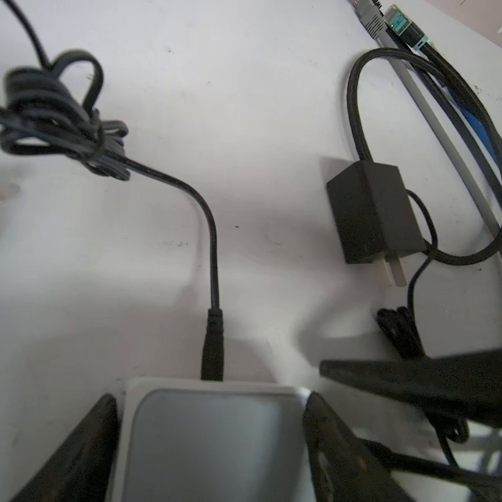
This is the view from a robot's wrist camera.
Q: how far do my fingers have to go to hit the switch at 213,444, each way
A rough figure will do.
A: right 2 millimetres, then down 1 millimetre, then back 10 millimetres
